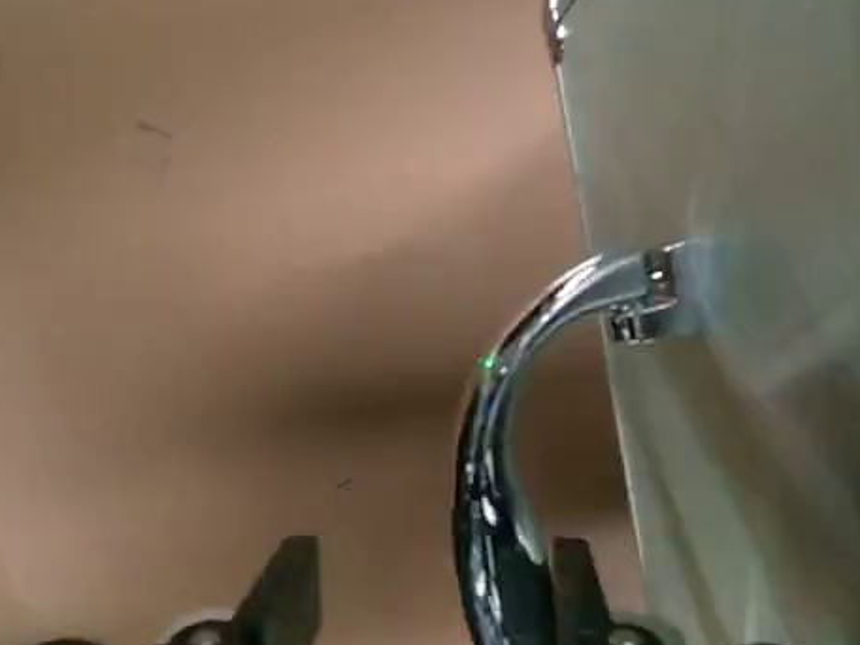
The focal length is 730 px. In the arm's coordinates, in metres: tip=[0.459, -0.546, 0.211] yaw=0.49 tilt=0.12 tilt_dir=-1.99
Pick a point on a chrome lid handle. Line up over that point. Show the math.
Chrome lid handle: at (502, 474)
Going straight down, the gripper lands at: (442, 557)
Error right in the image ≈ 0.013 m
Error up in the image ≈ 0.019 m
Image right, in the arm's axes = (cos(yaw), sin(yaw)) = (cos(0.49), sin(0.49)) = (0.882, 0.471)
Image up, in the arm's axes = (-sin(yaw), cos(yaw)) = (-0.471, 0.882)
Move = error right · image right + error up · image up = 0.013 · (0.882, 0.471) + 0.019 · (-0.471, 0.882) = (0.003, 0.023) m
Goal = tip + move = (0.459, -0.546) + (0.003, 0.023) = (0.462, -0.523) m
Length of the move = √(0.003² + 0.023²) = 0.023 m
Already lined up (within 0.02 m)? 0.023 ≥ 0.02, so no
